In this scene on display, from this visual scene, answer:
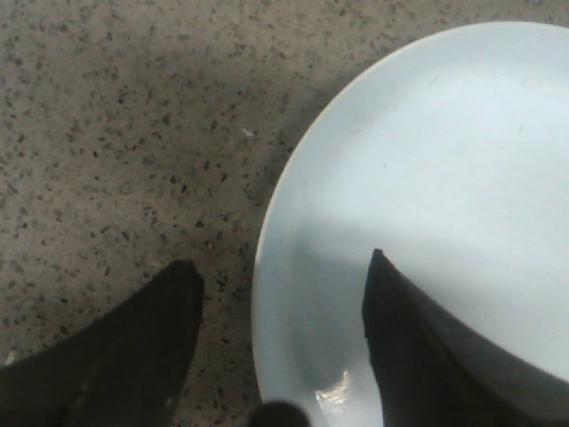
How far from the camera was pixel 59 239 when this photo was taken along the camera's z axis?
0.142 meters

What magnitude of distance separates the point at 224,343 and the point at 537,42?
0.150 meters

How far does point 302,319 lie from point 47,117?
10.9 centimetres

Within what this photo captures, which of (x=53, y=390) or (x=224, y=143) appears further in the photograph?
(x=224, y=143)

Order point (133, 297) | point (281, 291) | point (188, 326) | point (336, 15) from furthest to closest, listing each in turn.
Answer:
point (336, 15), point (281, 291), point (188, 326), point (133, 297)

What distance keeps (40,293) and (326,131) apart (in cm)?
10.4

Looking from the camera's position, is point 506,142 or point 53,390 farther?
point 506,142

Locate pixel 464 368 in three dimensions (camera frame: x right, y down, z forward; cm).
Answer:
(3.0, 2.9, 7.3)

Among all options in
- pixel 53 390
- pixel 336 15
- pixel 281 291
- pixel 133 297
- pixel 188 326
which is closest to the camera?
pixel 53 390

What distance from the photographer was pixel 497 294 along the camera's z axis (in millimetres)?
158

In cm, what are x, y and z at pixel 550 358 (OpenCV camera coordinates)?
(9.5, 5.9, 15.7)

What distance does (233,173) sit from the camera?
0.152 m

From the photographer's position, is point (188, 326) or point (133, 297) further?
point (188, 326)

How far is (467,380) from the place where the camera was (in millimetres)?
72

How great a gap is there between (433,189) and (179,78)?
10.0 centimetres

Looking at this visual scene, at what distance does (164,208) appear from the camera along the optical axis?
0.148 metres

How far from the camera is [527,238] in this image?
0.163 meters

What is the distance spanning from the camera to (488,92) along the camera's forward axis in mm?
160

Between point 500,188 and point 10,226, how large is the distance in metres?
0.171

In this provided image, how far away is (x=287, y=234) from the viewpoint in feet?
0.453

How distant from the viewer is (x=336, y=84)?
0.162 m

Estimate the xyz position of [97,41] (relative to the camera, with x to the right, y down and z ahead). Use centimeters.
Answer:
(-6.5, -5.3, 15.3)

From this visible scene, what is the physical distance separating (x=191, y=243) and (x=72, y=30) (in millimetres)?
85
